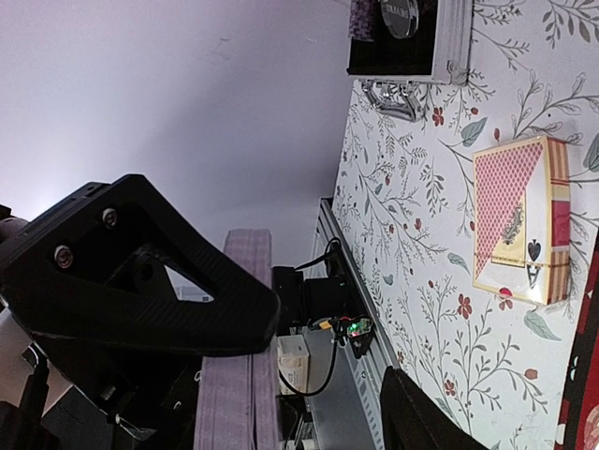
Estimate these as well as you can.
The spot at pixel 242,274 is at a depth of 8.3 centimeters.
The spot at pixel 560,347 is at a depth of 13.1 centimeters.
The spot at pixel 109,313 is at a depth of 6.6 centimeters.
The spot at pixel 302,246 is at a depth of 70.9 centimeters.
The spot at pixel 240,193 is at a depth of 60.4 centimeters.
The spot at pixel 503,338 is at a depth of 18.0 centimeters.
